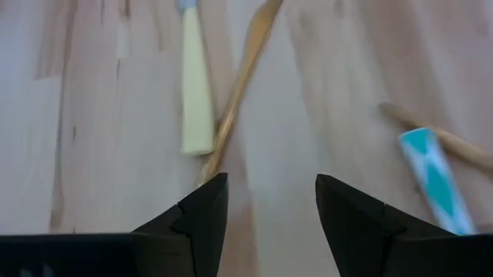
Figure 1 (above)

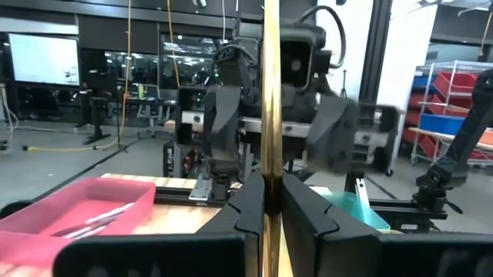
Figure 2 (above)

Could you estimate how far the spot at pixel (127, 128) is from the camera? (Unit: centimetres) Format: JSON {"result_cm": 446.6}
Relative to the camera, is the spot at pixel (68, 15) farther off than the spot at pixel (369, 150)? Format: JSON {"result": true}
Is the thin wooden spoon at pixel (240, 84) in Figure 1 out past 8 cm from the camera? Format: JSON {"result": true}
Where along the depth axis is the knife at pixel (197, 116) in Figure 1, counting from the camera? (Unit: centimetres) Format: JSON {"result_cm": 16.8}
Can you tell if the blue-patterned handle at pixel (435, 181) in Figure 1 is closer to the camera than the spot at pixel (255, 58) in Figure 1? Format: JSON {"result": true}
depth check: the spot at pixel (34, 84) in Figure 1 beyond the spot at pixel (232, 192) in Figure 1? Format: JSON {"result": true}
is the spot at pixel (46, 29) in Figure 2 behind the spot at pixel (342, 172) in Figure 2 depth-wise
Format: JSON {"result": true}
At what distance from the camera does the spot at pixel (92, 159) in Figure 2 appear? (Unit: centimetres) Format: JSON {"result_cm": 314.6}
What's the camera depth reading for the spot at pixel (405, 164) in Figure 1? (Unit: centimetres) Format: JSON {"result_cm": 14.6}
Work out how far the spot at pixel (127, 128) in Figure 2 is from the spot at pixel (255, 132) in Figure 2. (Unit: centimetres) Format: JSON {"result_cm": 478.2}
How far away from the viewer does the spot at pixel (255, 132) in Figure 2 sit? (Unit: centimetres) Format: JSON {"result_cm": 22.1}
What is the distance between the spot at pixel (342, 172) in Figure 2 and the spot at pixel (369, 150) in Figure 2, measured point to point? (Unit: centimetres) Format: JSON {"result_cm": 3.5}
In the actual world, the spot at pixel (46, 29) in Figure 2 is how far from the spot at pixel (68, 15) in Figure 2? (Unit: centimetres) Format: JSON {"result_cm": 39.9}
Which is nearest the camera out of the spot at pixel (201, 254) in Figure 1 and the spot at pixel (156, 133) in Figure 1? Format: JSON {"result": "spot at pixel (201, 254) in Figure 1"}
